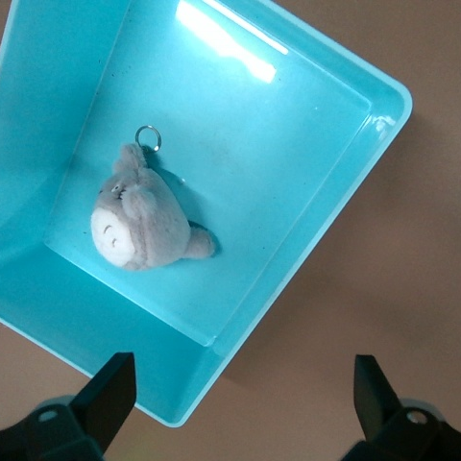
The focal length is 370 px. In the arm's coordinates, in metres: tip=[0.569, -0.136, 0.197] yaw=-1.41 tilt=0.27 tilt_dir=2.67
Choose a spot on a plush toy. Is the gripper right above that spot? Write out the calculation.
Plush toy: at (142, 230)
Where the gripper would land: (279, 270)
Error right in the image ~ -0.111 m
Error up in the image ~ 0.025 m
Image right, in the arm's axes = (cos(yaw), sin(yaw)) = (cos(-1.41), sin(-1.41)) = (0.160, -0.987)
Image up, in the arm's axes = (-sin(yaw), cos(yaw)) = (0.987, 0.160)
Move = error right * image right + error up * image up = -0.111 * (0.160, -0.987) + 0.025 * (0.987, 0.160) = (0.007, 0.114) m
Target = tip + move = (0.569, -0.136) + (0.007, 0.114) = (0.576, -0.022) m
Distance to move = sqrt(0.007**2 + 0.114**2) = 0.114 m
Lined up (within 0.02 m)? 0.114 >= 0.02, so no
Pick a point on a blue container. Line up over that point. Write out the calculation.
Blue container: at (275, 120)
Where the gripper would land: (279, 270)
Error right in the image ~ -0.013 m
Error up in the image ~ 0.106 m
Image right, in the arm's axes = (cos(yaw), sin(yaw)) = (cos(-1.41), sin(-1.41)) = (0.160, -0.987)
Image up, in the arm's axes = (-sin(yaw), cos(yaw)) = (0.987, 0.160)
Move = error right * image right + error up * image up = -0.013 * (0.160, -0.987) + 0.106 * (0.987, 0.160) = (0.103, 0.030) m
Target = tip + move = (0.569, -0.136) + (0.103, 0.030) = (0.672, -0.106) m
Distance to move = sqrt(0.103**2 + 0.030**2) = 0.107 m
Already lined up (within 0.02 m)? 0.107 >= 0.02, so no
